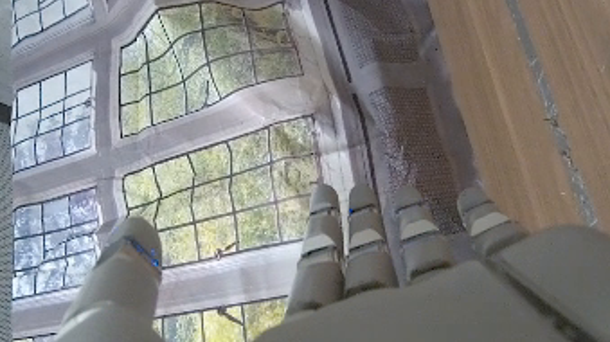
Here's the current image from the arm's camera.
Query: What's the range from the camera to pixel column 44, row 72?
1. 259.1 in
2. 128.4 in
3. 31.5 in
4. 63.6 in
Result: 3
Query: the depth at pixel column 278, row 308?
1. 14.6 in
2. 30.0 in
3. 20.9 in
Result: 3
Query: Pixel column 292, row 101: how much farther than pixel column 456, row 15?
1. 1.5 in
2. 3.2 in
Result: 2
